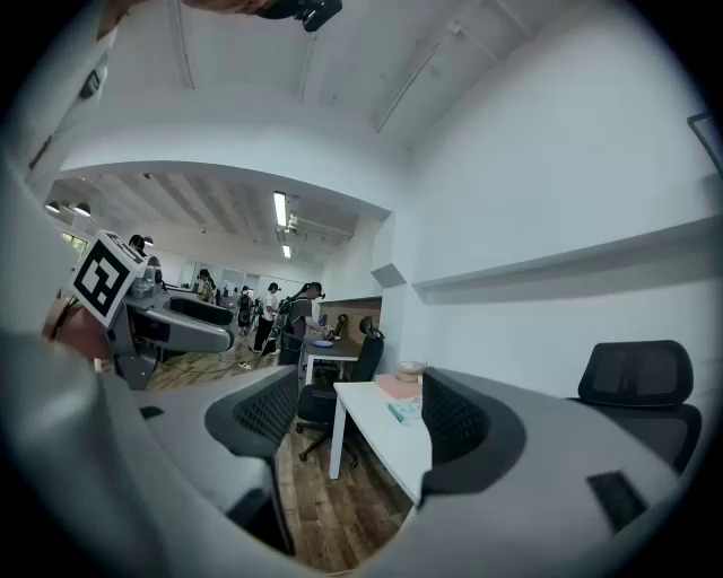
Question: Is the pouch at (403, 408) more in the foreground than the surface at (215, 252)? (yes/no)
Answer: yes

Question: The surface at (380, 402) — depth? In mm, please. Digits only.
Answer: 747

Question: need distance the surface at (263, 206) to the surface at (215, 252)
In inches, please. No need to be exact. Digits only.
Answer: 95

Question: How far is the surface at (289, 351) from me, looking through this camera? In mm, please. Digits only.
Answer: 1919

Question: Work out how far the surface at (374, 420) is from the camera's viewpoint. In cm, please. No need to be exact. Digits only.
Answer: 58

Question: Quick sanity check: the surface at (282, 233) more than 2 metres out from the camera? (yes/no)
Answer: yes

